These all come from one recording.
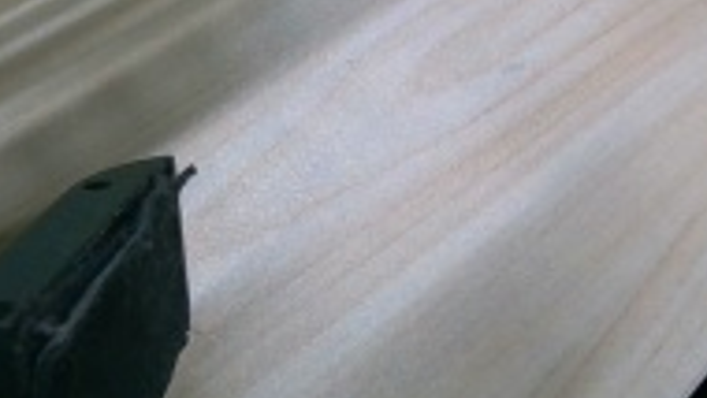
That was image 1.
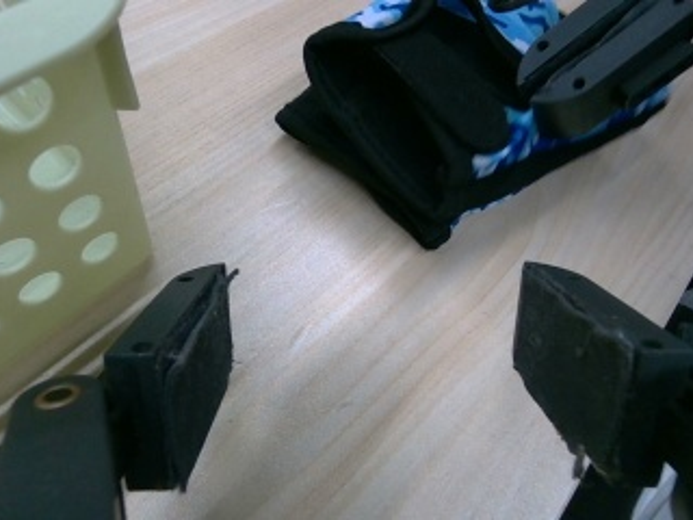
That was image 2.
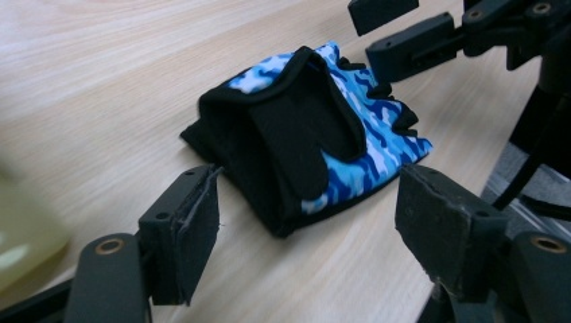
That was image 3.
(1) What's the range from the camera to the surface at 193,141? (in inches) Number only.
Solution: 5.3
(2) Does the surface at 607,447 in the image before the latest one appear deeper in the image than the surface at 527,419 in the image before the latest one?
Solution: nope
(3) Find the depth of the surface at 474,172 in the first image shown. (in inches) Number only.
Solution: 5.2
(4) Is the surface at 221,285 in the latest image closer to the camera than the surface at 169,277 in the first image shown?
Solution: nope
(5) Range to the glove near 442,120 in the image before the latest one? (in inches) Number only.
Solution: 4.9
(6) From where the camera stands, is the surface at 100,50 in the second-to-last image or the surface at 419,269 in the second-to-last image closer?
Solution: surface at 100,50 in the second-to-last image
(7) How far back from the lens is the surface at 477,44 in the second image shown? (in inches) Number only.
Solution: 6.3
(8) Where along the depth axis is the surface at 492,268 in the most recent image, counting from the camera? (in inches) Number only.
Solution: 2.4
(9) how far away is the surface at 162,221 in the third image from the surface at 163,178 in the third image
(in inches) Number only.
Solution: 3.0
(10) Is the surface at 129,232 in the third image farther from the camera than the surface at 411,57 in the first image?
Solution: nope
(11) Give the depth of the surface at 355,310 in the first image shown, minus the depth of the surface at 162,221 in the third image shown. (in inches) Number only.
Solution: 2.3
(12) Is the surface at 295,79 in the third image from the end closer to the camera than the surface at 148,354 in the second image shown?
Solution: nope
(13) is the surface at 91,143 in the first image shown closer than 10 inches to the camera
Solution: yep
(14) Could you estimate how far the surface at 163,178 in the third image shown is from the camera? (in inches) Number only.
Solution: 5.3
